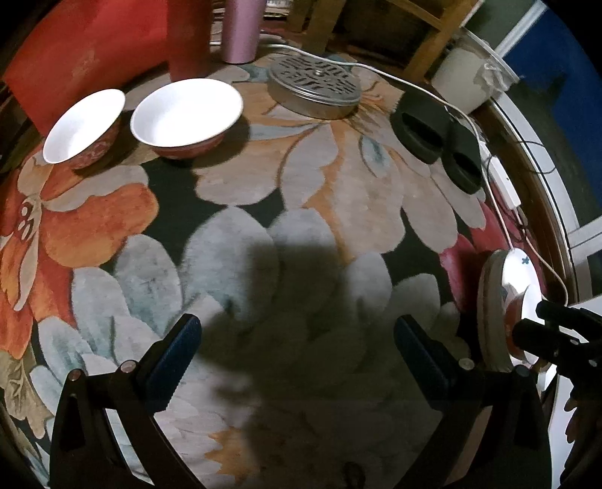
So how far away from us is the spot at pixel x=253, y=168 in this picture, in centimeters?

21.8 centimeters or so.

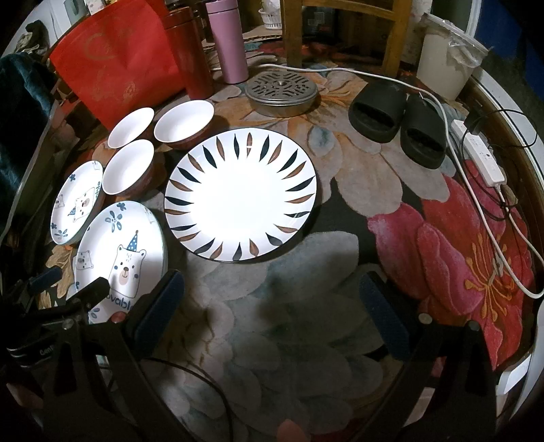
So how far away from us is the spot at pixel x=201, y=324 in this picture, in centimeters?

21.3 centimeters or so.

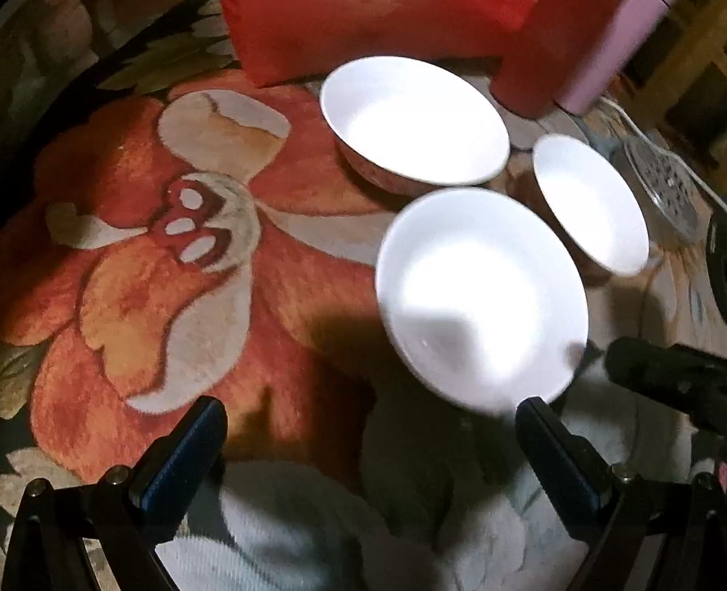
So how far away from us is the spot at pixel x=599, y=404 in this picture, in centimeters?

18.7 centimeters or so.

